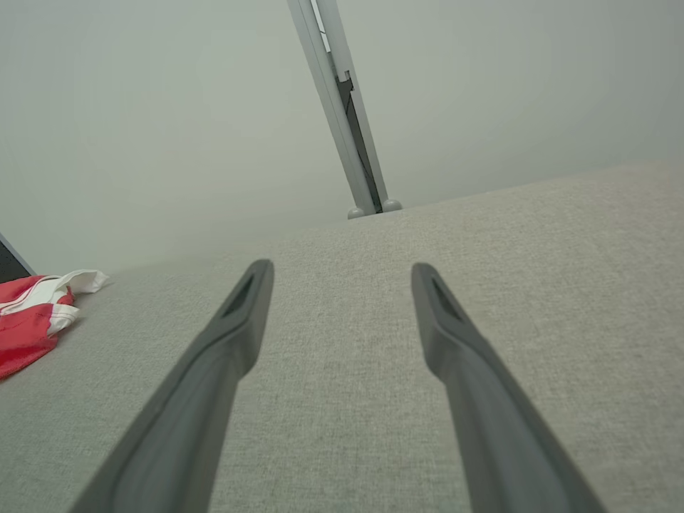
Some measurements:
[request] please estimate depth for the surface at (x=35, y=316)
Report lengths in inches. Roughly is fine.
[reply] 15 in
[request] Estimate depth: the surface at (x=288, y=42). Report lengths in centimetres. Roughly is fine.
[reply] 59 cm
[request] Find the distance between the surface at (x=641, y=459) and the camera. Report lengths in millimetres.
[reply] 141 mm
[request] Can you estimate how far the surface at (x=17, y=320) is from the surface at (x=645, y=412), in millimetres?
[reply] 561 mm
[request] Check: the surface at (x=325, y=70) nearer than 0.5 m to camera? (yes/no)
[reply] no
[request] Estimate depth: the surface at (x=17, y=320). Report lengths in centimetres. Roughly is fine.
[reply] 39 cm
